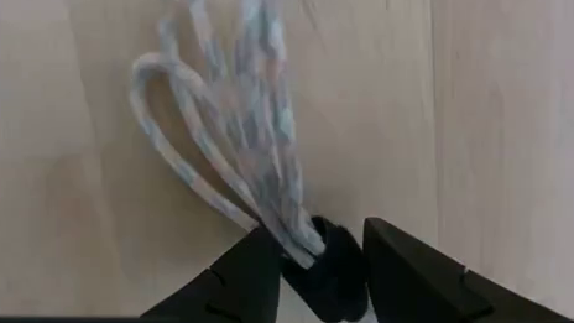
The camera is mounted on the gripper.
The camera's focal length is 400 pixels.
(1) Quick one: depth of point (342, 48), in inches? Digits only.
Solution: 3.9
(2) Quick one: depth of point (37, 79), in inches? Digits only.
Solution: 3.3
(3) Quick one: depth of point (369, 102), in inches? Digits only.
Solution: 4.0
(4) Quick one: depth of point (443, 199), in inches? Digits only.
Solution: 4.4
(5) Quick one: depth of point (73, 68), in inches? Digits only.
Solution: 3.3
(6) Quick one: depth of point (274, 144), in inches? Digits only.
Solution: 3.6
